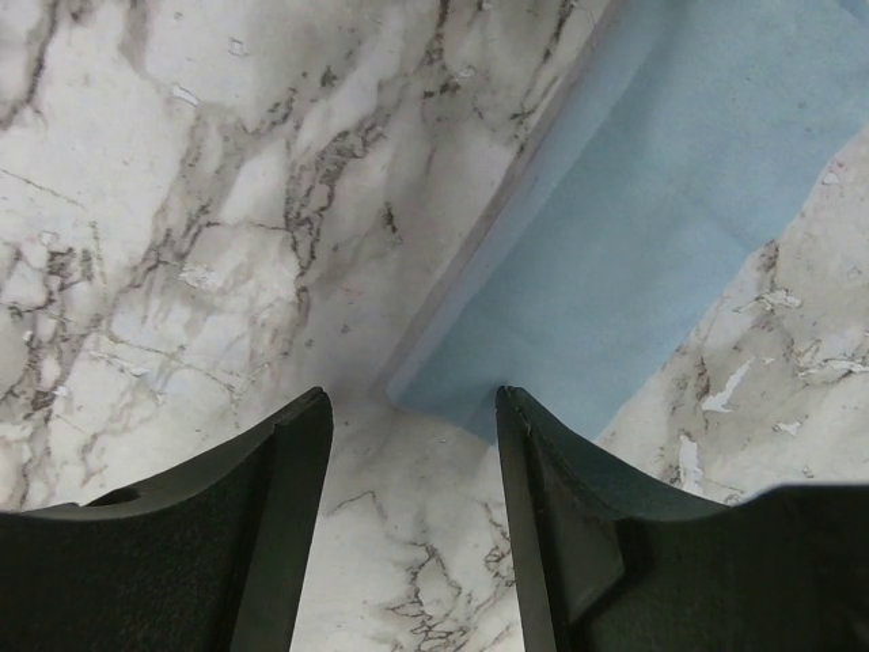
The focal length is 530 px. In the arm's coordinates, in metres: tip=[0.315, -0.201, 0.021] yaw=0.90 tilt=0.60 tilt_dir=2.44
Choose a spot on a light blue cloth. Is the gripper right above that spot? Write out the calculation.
Light blue cloth: pixel (693, 141)
Going straight down, the gripper lands at: (414, 391)
Offset right in the picture ≈ 0.073 m
Offset up in the picture ≈ 0.068 m
Picture right, in the arm's axes = (cos(yaw), sin(yaw)) = (cos(0.90), sin(0.90)) = (0.622, 0.783)
Picture up, in the arm's axes = (-sin(yaw), cos(yaw)) = (-0.783, 0.622)
Move = offset right × picture right + offset up × picture up = 0.073 × (0.622, 0.783) + 0.068 × (-0.783, 0.622) = (-0.008, 0.099) m
Goal = tip + move = (0.315, -0.201) + (-0.008, 0.099) = (0.307, -0.102) m
Length of the move = √((-0.008)² + 0.099²) = 0.099 m
Lined up (within 0.02 m)? 0.099 ≥ 0.02, so no
